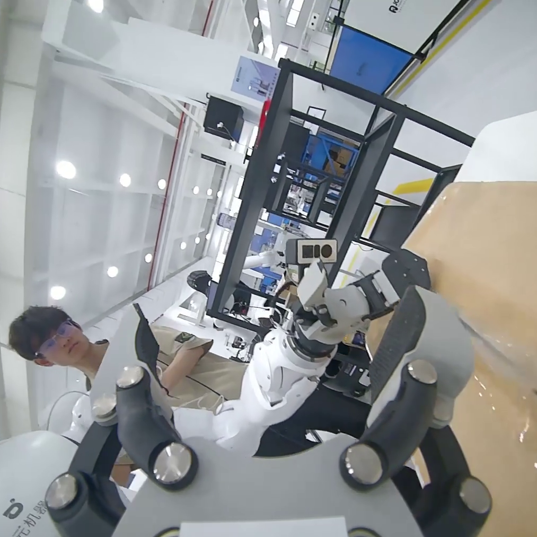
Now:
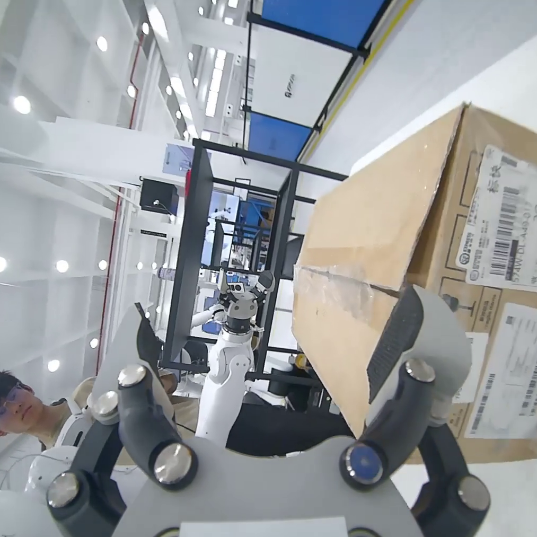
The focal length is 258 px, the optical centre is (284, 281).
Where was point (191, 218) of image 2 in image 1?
[262, 154]
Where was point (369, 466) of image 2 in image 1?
on the gripper
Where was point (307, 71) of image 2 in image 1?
out of view
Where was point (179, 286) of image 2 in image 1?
[240, 234]
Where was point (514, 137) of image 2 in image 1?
out of view
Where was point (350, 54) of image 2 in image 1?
out of view
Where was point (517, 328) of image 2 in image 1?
out of view
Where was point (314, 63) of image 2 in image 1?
out of view
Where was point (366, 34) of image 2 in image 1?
out of view
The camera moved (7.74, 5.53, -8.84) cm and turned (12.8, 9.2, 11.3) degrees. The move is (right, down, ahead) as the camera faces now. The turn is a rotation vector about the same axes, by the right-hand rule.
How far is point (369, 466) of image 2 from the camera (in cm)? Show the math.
Same point in image 1: it moves with the camera, so can't triangulate
Depth ~ 5.5 cm
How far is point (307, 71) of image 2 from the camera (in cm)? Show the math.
Same point in image 1: out of view, so can't triangulate
Depth ~ 260.6 cm
